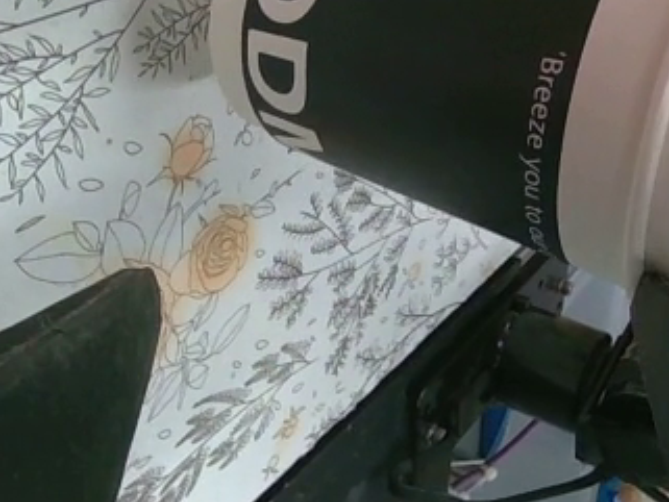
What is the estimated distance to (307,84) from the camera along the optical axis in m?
0.171

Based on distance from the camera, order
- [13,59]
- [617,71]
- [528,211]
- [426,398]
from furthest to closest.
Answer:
[426,398] > [13,59] > [528,211] > [617,71]

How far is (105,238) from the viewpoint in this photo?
0.226 m

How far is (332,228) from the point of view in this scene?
315mm

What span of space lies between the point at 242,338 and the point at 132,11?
0.123 m

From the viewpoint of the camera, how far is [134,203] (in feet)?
0.756

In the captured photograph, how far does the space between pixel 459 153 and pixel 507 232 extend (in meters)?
0.020

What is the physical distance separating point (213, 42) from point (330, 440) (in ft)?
0.735

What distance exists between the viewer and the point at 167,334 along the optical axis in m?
0.258

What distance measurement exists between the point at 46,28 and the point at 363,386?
230 millimetres

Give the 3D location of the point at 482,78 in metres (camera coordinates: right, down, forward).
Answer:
(0.026, -0.030, 0.141)

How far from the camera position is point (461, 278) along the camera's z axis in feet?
1.412

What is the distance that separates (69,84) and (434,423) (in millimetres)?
301

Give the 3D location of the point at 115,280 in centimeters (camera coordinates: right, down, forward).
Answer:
(-3.6, 0.5, 13.8)

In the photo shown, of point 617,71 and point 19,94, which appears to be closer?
point 617,71

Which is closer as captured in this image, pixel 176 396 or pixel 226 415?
pixel 176 396

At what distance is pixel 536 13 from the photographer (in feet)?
0.441

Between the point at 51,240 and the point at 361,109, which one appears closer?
the point at 361,109

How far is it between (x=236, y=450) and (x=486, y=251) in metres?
0.201

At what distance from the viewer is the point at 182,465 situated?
28.3 centimetres

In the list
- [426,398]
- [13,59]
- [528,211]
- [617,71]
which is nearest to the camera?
[617,71]

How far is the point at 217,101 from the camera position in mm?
244

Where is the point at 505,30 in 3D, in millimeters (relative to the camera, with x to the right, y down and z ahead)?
(30, -38, 138)
